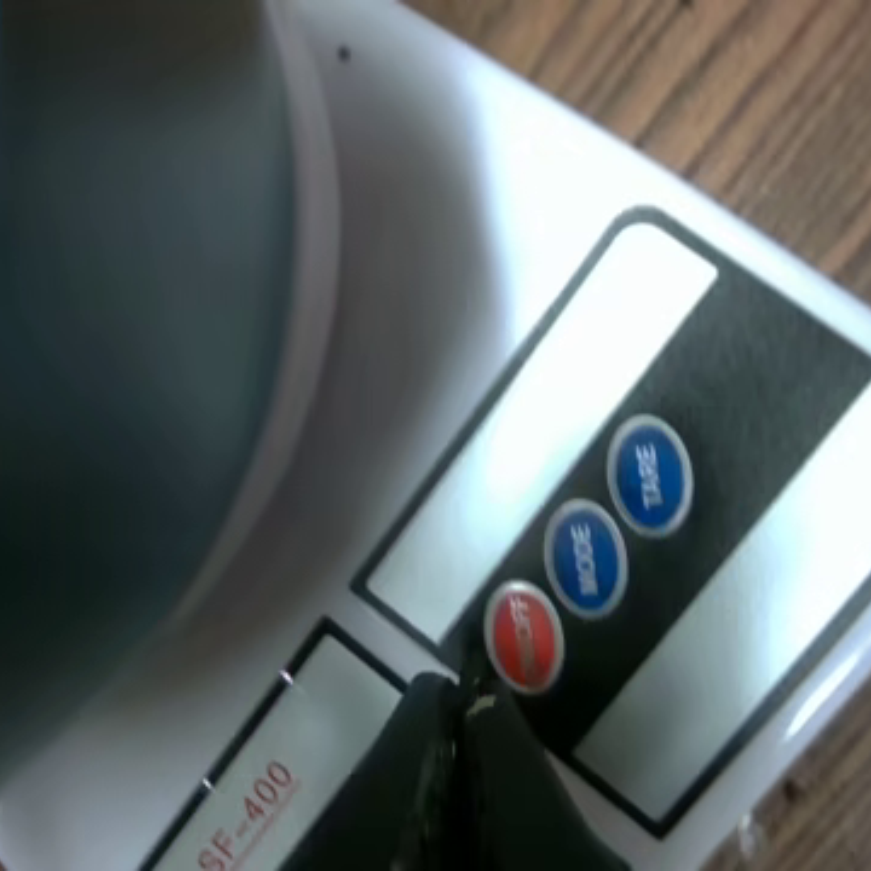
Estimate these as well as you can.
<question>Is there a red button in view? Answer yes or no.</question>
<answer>Yes.</answer>
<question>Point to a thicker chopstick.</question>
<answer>Thicker chopstick not found.</answer>
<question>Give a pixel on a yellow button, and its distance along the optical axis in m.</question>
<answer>Not visible.</answer>
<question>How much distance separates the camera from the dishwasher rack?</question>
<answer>Not in frame.</answer>
